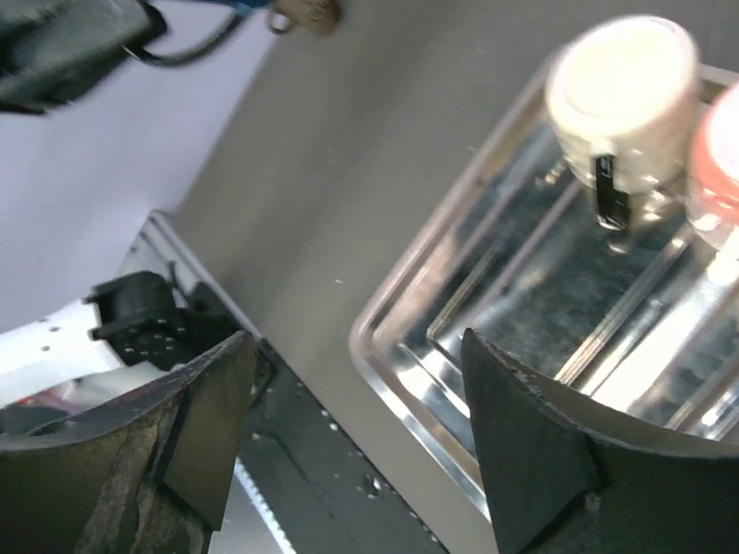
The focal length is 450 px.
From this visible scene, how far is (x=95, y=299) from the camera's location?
44.2 cm

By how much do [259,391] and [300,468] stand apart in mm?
97

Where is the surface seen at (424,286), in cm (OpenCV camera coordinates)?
(5.0, 0.5, 41.2)

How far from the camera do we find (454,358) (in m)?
0.380

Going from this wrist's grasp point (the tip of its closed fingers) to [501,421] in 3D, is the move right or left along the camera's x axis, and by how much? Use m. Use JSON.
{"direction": "right", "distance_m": 0.036}

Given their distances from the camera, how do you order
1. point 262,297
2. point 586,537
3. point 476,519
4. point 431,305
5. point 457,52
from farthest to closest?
1. point 262,297
2. point 457,52
3. point 431,305
4. point 476,519
5. point 586,537

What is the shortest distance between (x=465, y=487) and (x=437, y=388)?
0.260 feet

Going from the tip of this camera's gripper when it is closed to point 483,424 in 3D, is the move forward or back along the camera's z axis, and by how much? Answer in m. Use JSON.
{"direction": "back", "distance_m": 0.024}

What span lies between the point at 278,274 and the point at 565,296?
31.7 cm

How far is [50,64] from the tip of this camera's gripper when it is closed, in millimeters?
216

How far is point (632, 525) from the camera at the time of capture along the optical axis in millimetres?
60

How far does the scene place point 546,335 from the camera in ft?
1.122

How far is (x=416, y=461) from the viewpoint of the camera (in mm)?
378

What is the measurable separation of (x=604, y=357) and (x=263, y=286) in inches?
14.61

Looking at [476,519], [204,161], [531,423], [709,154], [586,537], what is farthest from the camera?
[204,161]

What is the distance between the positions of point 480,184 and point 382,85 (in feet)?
0.615

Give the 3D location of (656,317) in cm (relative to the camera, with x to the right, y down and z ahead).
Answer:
(19.4, 2.5, 30.4)

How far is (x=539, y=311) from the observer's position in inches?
13.74

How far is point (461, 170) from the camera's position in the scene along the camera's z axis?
42.2 centimetres

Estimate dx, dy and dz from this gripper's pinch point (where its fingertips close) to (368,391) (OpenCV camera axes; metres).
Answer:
(0.003, 0.083, 0.272)

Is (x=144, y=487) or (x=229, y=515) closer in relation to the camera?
(x=144, y=487)

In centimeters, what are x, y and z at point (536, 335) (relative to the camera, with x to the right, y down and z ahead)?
(12.8, 4.2, 34.6)

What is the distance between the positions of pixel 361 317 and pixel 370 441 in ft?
0.373

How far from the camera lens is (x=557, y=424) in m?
0.079

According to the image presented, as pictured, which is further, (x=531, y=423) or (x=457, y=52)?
(x=457, y=52)

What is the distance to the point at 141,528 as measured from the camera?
0.243ft

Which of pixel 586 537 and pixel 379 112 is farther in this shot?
pixel 379 112
